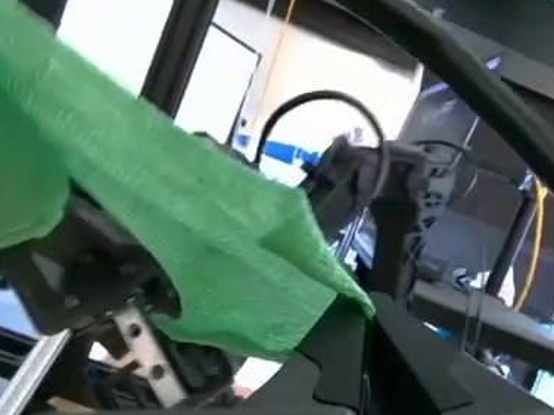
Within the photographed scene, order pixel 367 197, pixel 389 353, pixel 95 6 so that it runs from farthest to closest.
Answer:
pixel 95 6 > pixel 367 197 > pixel 389 353

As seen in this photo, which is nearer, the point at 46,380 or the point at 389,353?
the point at 389,353

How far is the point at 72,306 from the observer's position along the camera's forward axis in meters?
0.196

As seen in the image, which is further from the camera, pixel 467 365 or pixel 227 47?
pixel 227 47

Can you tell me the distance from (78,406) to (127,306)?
1.310ft

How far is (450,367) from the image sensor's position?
6.7cm

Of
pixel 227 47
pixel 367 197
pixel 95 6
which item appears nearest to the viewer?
pixel 367 197

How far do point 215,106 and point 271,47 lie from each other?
0.606 meters

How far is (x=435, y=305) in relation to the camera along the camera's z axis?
0.822m

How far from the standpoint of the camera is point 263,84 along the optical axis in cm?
299.4

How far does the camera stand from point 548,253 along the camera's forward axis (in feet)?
9.061

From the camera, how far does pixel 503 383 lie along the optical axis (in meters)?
0.062

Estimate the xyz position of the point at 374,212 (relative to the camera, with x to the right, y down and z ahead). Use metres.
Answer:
(0.100, 0.005, 0.478)

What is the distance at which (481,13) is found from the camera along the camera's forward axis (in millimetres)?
3092

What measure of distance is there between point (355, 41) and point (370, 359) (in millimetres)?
3070

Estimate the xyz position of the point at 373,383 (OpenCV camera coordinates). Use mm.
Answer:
(19, 34, 89)

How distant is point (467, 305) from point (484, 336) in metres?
0.082

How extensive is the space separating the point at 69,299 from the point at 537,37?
3.595 meters

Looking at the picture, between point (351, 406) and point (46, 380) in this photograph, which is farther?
point (46, 380)

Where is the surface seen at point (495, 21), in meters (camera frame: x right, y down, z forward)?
(1.450, -1.235, 3.086)

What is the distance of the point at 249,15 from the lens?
9.816 ft

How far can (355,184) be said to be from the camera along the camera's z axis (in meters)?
0.393

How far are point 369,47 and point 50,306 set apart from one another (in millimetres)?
2990
